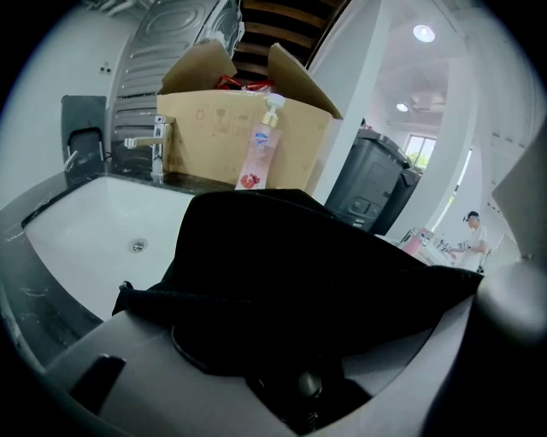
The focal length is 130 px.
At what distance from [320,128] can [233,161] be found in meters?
0.256

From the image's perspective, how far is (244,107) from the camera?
25.6cm

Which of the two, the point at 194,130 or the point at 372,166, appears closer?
the point at 194,130

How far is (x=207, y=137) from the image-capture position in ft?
0.978

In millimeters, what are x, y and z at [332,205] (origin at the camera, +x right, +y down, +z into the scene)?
(388, -85, 870)

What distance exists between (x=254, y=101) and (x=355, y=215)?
91.7 cm

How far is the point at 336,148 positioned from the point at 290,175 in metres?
0.358

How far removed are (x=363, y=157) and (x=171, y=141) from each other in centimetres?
95.7

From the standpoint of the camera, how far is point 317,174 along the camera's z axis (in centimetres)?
64.7

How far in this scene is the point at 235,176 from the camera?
0.375 metres

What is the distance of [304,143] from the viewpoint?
1.061 ft

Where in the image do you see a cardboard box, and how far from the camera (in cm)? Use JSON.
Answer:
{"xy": [243, 128], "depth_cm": 28.8}

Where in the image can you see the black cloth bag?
(299, 265)

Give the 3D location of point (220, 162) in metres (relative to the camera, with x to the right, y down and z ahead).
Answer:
(-0.165, -0.162, 0.347)

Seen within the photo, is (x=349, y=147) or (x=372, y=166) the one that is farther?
(x=372, y=166)

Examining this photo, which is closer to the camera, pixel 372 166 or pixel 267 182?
pixel 267 182

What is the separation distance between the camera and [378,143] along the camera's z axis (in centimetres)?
61.6

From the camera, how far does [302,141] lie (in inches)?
12.56

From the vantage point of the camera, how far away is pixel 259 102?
0.816ft

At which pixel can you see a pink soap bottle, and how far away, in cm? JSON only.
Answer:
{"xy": [261, 157], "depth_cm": 28.1}
